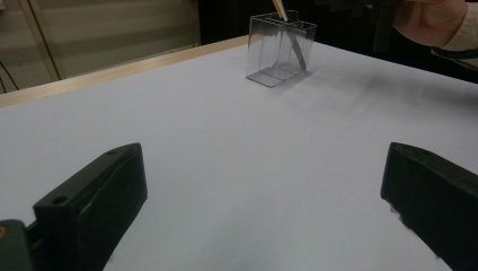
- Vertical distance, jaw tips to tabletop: 10.4 centimetres
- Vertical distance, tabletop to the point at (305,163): 0.0 centimetres
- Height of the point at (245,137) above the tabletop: 0.0 centimetres
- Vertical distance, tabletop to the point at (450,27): 11.6 centimetres
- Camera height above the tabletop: 17.8 centimetres
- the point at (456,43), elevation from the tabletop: 9.4 centimetres
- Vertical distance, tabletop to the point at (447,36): 10.3 centimetres
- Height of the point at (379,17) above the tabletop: 11.9 centimetres
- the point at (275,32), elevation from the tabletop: 8.7 centimetres
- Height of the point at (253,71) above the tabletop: 1.6 centimetres
